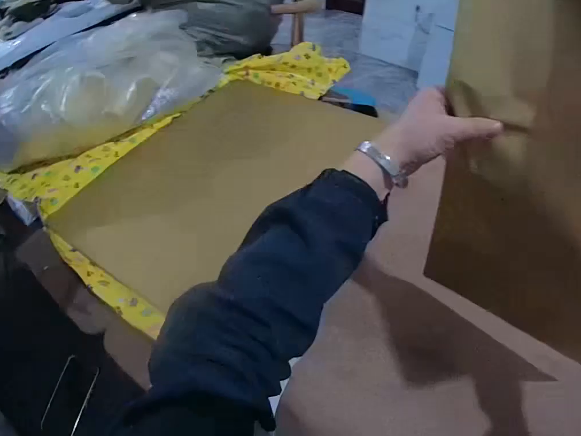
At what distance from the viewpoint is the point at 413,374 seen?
1.585ft

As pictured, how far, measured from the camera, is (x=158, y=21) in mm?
792

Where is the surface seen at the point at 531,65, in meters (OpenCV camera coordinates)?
(0.210, -0.144, 0.240)

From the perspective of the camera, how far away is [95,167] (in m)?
0.729

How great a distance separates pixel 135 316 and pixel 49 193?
400 millimetres

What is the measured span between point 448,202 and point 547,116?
0.568 ft

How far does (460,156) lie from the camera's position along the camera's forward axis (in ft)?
1.071

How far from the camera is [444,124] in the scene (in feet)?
0.951

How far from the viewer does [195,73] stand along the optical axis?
93.6 cm

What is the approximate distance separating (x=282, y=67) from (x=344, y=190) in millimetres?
877

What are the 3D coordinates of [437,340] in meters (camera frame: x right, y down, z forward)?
(0.243, 0.202, 0.525)

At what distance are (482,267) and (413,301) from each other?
181 mm

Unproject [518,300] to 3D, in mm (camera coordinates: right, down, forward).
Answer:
(310, 108, 400)

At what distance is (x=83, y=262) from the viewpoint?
1.727 ft

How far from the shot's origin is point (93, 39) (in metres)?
0.672

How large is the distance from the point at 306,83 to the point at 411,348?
2.762ft

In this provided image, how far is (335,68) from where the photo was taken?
107.6 centimetres
